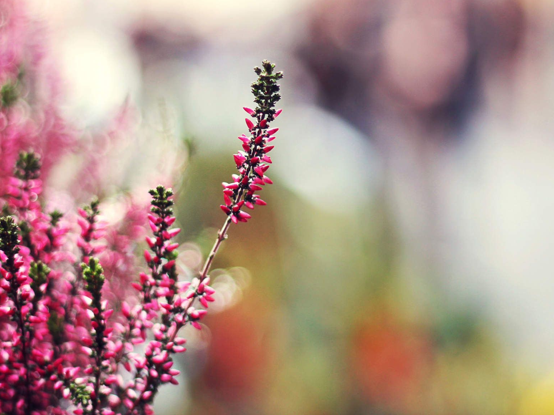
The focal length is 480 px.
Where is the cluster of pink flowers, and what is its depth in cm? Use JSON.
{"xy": [254, 147], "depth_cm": 14.4}
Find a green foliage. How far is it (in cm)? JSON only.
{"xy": [266, 90], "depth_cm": 14.0}
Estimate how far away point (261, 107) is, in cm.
14.2
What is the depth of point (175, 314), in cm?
15.6
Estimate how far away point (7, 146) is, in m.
0.211
